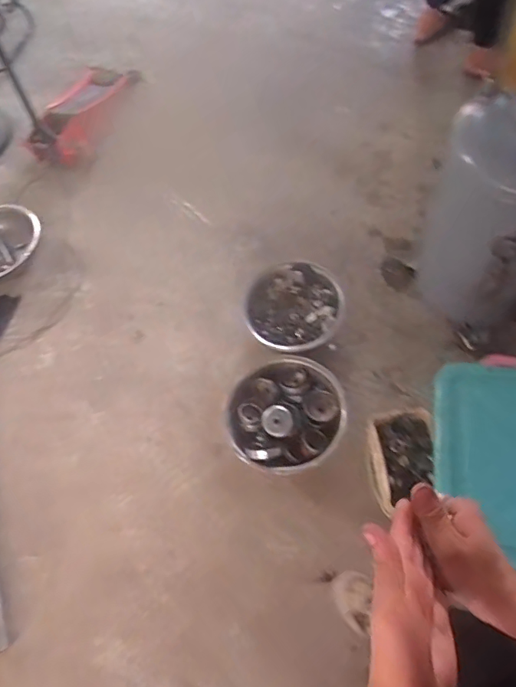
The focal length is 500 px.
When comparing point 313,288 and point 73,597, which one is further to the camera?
point 313,288

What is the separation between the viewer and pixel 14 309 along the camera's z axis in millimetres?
1929

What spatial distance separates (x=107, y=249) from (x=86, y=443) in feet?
2.605

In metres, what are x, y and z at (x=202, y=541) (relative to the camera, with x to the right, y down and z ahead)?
(-0.161, 0.576, 1.470)

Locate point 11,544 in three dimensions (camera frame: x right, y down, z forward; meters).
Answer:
(-0.721, 0.584, 1.474)

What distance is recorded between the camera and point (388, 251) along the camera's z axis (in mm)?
1960

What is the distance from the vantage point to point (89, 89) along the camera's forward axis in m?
2.357

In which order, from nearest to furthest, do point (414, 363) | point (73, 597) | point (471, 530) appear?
point (471, 530) → point (73, 597) → point (414, 363)

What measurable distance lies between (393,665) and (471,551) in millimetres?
127

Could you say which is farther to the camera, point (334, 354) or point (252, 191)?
point (252, 191)

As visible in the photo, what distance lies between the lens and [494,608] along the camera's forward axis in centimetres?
40.4

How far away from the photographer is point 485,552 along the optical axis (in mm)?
411

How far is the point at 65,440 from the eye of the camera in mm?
1571

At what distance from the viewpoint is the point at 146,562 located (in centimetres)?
145.4

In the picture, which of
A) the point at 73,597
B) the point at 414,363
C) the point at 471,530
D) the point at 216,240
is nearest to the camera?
the point at 471,530

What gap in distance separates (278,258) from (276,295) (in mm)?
236

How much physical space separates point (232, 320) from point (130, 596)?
0.872m

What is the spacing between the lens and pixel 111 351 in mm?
1810

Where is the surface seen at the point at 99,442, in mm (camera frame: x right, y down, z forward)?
(-526, 325, 1666)

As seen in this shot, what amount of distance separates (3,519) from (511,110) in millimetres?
1739

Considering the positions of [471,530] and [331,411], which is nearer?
[471,530]

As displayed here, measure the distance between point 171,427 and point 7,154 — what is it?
5.565ft

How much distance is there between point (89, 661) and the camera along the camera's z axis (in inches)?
51.70
